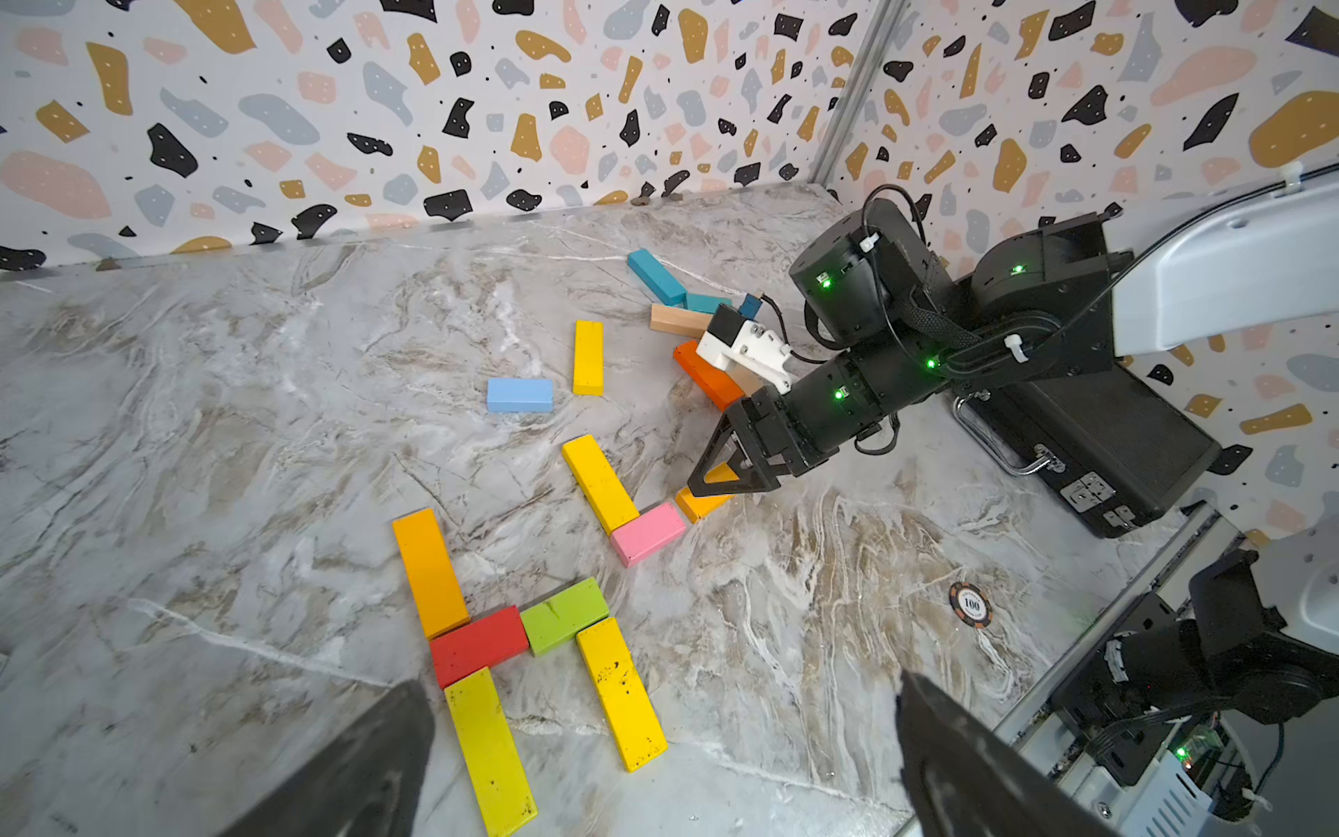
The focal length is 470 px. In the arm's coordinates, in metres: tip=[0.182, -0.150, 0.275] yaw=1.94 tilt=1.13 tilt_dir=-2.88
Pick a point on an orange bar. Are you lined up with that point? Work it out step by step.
Orange bar: pixel (718, 390)
Where the gripper would land if lowered straight down: (574, 782)
Error right in the picture ≈ 0.117 m
Error up in the picture ≈ 0.318 m
Picture right, in the arm's axes = (cos(yaw), sin(yaw)) = (cos(1.94), sin(1.94)) = (-0.361, 0.933)
Picture up, in the arm's axes = (-sin(yaw), cos(yaw)) = (-0.933, -0.361)
Move = error right * picture right + error up * picture up = 0.117 * (-0.361, 0.933) + 0.318 * (-0.933, -0.361) = (-0.339, -0.006) m
Target = tip + move = (0.182, -0.150) + (-0.339, -0.006) = (-0.157, -0.156) m
Distance to move = sqrt((-0.339)^2 + (-0.006)^2) = 0.339 m
Lined up (within 0.02 m)? 0.339 >= 0.02, so no
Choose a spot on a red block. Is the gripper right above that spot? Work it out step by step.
Red block: pixel (490, 640)
Where the gripper would land if lowered straight down: (574, 782)
Error right in the picture ≈ -0.066 m
Error up in the picture ≈ 0.075 m
Picture right, in the arm's axes = (cos(yaw), sin(yaw)) = (cos(1.94), sin(1.94)) = (-0.361, 0.933)
Picture up, in the arm's axes = (-sin(yaw), cos(yaw)) = (-0.933, -0.361)
Move = error right * picture right + error up * picture up = -0.066 * (-0.361, 0.933) + 0.075 * (-0.933, -0.361) = (-0.046, -0.089) m
Target = tip + move = (0.182, -0.150) + (-0.046, -0.089) = (0.136, -0.239) m
Distance to move = sqrt((-0.046)^2 + (-0.089)^2) = 0.100 m
Lined up (within 0.02 m)? 0.100 >= 0.02, so no
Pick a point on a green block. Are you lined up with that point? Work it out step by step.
Green block: pixel (574, 608)
Where the gripper would land if lowered straight down: (574, 782)
Error right in the picture ≈ -0.012 m
Error up in the picture ≈ 0.098 m
Picture right, in the arm's axes = (cos(yaw), sin(yaw)) = (cos(1.94), sin(1.94)) = (-0.361, 0.933)
Picture up, in the arm's axes = (-sin(yaw), cos(yaw)) = (-0.933, -0.361)
Move = error right * picture right + error up * picture up = -0.012 * (-0.361, 0.933) + 0.098 * (-0.933, -0.361) = (-0.087, -0.047) m
Target = tip + move = (0.182, -0.150) + (-0.087, -0.047) = (0.095, -0.197) m
Distance to move = sqrt((-0.087)^2 + (-0.047)^2) = 0.099 m
Lined up (within 0.02 m)? 0.099 >= 0.02, so no
